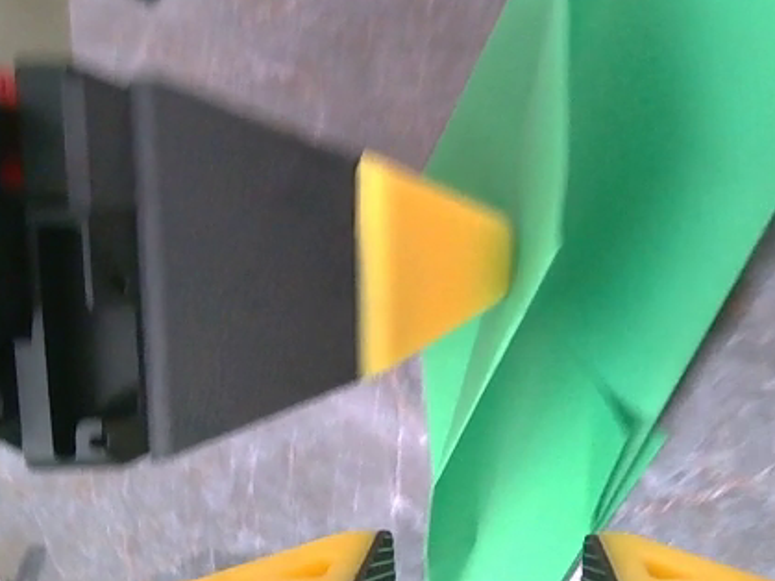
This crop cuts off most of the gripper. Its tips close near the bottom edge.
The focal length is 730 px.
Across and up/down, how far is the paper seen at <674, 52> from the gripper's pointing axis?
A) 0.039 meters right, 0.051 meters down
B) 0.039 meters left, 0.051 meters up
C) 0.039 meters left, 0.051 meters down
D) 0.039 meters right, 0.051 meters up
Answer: D) 0.039 meters right, 0.051 meters up
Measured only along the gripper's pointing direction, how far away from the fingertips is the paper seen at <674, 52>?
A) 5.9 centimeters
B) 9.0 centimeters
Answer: B) 9.0 centimeters
